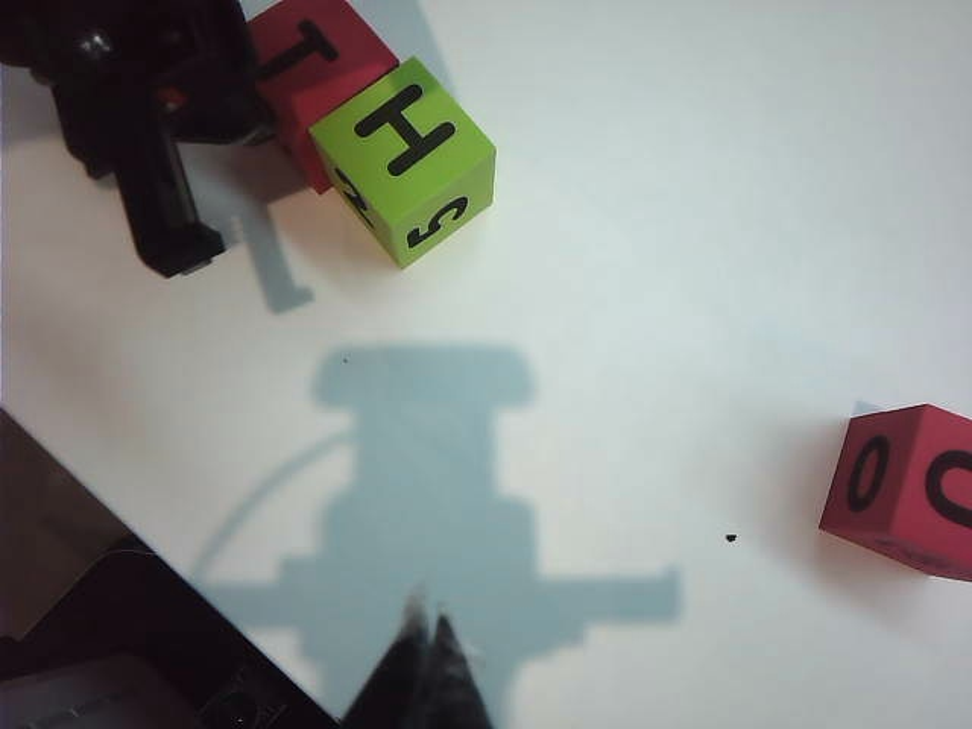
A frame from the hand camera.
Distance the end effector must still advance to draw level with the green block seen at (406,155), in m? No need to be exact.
0.20 m in the pointing direction.
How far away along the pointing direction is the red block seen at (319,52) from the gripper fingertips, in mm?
Around 228 mm forward.
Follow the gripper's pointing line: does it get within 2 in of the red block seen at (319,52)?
Nope.
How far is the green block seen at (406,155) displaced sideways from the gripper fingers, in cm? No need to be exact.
3 cm left to line up with the green block seen at (406,155).
